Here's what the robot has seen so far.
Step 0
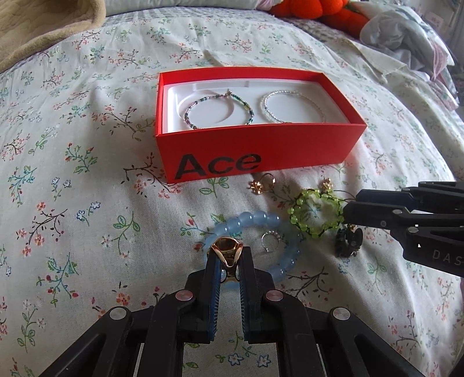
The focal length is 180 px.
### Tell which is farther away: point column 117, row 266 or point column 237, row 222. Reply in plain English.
Looking at point column 117, row 266 and point column 237, row 222, the one further back is point column 237, row 222.

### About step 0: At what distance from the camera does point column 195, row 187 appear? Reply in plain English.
The image puts point column 195, row 187 at a depth of 176 millimeters.

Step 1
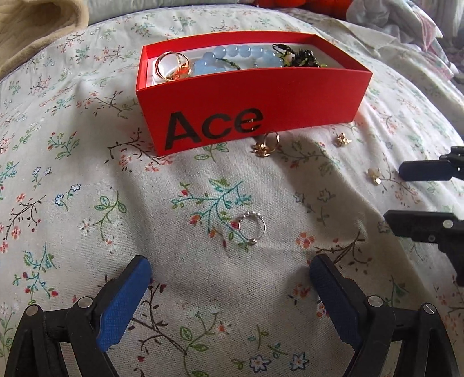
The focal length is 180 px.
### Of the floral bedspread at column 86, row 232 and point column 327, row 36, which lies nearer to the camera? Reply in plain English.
Comparing the floral bedspread at column 86, row 232 and point column 327, row 36, the smaller distance from the camera belongs to the floral bedspread at column 86, row 232.

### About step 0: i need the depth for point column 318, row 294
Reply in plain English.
The camera is separated from point column 318, row 294 by 139 millimeters.

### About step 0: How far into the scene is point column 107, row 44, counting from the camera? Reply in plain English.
The z-distance from the camera to point column 107, row 44 is 281 millimeters.

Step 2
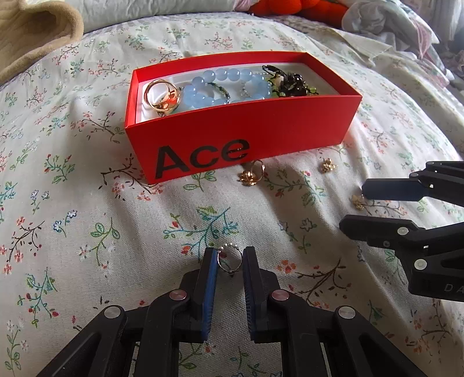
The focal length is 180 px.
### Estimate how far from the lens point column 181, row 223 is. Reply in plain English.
The distance from the camera to point column 181, row 223 is 137 millimeters.

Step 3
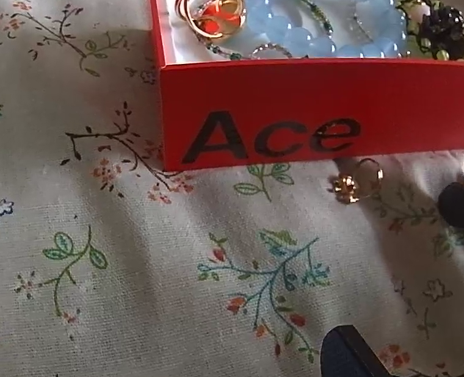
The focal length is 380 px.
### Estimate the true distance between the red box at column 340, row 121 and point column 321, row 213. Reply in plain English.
The 3D distance between the red box at column 340, row 121 and point column 321, row 213 comes to 37 millimeters.

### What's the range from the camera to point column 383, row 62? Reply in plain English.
Point column 383, row 62 is at a depth of 146 millimeters.

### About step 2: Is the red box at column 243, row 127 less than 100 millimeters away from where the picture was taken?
No

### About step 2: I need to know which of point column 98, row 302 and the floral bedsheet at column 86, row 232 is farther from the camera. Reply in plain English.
Comparing point column 98, row 302 with the floral bedsheet at column 86, row 232, the object at greater depth is the floral bedsheet at column 86, row 232.

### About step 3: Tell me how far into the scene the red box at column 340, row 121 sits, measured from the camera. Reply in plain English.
The red box at column 340, row 121 lies at roughly 171 millimeters from the camera.

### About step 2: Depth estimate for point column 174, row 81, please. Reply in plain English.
In camera coordinates, point column 174, row 81 has a depth of 169 millimeters.

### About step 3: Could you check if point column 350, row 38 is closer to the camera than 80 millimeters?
No

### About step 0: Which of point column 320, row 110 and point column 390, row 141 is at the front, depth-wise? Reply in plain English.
Between point column 320, row 110 and point column 390, row 141, the lens is nearest to point column 320, row 110.

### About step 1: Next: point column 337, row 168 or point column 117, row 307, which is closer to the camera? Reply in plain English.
In the comparison between point column 337, row 168 and point column 117, row 307, the closer to the camera is point column 117, row 307.

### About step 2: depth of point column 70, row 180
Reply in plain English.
The image puts point column 70, row 180 at a depth of 143 millimeters.

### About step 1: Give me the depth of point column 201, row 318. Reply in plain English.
The distance from the camera to point column 201, row 318 is 89 millimeters.

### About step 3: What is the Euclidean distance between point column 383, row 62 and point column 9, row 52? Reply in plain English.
Point column 9, row 52 lies at a distance from point column 383, row 62 of about 169 millimeters.

